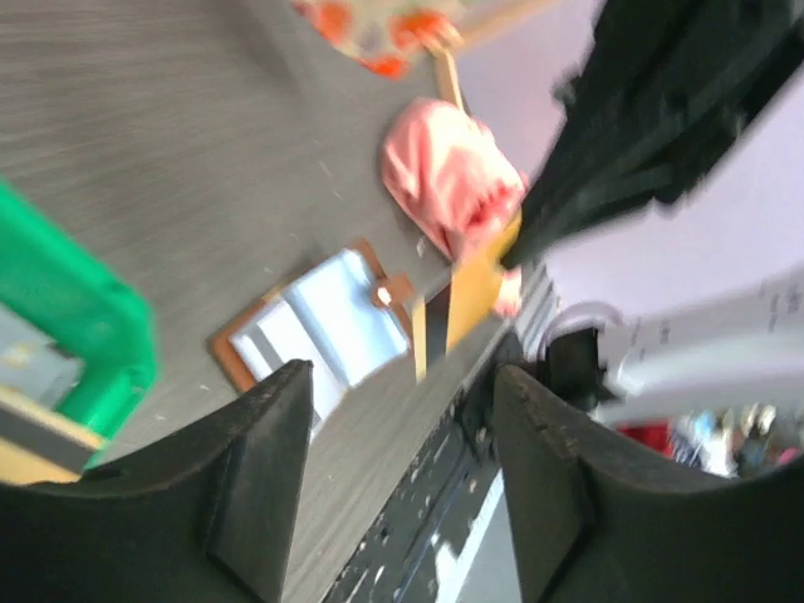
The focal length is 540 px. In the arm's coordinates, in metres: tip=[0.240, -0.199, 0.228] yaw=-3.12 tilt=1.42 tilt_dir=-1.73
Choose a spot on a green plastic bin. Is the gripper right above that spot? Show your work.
Green plastic bin: at (23, 264)
Where the gripper would land: (69, 460)
Offset right in the picture ≈ -0.060 m
Offset up in the picture ≈ 0.064 m
Picture right, in the arm's axes = (cos(yaw), sin(yaw)) = (cos(-3.12), sin(-3.12)) = (-1.000, -0.022)
Picture up, in the arm's axes = (-sin(yaw), cos(yaw)) = (0.022, -1.000)
Move = offset right × picture right + offset up × picture up = -0.060 × (-1.000, -0.022) + 0.064 × (0.022, -1.000) = (0.061, -0.063) m
New position = tip + move = (0.240, -0.199) + (0.061, -0.063) = (0.301, -0.262) m
Distance to move = √(0.061² + (-0.063)²) = 0.088 m
Lined up (within 0.02 m)? 0.088 ≥ 0.02, so no
